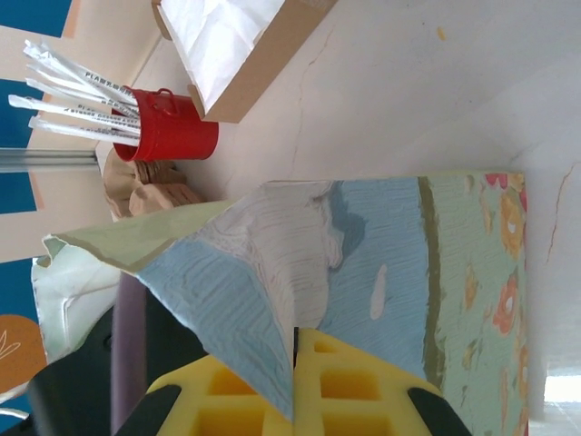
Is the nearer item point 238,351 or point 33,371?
point 238,351

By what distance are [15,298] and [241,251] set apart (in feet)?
2.872

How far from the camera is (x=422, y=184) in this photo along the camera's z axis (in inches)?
6.29

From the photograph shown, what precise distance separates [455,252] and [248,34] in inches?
12.46

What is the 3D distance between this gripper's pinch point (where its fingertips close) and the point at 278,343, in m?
0.024

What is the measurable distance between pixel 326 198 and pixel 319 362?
56 mm

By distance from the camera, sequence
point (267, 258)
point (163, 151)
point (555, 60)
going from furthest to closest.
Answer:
point (163, 151) > point (555, 60) > point (267, 258)

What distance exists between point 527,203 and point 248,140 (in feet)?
1.061

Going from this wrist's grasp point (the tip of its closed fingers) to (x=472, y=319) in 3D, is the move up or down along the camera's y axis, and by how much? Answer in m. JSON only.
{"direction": "down", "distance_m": 0.021}

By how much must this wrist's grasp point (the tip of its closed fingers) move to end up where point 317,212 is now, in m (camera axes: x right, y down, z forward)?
(0.008, -0.035, 0.018)

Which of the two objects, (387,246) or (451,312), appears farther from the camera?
(451,312)

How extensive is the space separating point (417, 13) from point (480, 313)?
9.78 inches

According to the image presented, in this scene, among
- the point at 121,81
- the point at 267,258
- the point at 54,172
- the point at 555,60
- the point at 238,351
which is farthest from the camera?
the point at 54,172

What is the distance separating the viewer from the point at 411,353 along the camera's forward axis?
0.147 m

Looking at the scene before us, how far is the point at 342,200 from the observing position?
122mm

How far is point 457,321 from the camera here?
0.584 feet

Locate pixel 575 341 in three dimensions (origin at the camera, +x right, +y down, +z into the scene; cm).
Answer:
(20.3, 8.7, 25.1)

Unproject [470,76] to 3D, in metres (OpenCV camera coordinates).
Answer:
(0.143, -0.111, 0.277)

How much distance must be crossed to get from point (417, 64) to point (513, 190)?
138 mm

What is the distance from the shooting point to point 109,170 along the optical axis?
0.564m

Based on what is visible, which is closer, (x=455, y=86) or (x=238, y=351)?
(x=238, y=351)

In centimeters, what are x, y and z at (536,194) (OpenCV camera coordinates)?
(18.0, -1.7, 25.6)

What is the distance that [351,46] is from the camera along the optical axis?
0.346 metres

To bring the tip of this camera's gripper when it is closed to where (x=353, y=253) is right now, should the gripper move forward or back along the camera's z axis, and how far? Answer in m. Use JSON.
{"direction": "forward", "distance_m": 0.031}

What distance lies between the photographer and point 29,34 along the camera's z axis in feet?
1.761

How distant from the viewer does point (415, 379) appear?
66 millimetres

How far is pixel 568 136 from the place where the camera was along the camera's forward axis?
24.0 cm
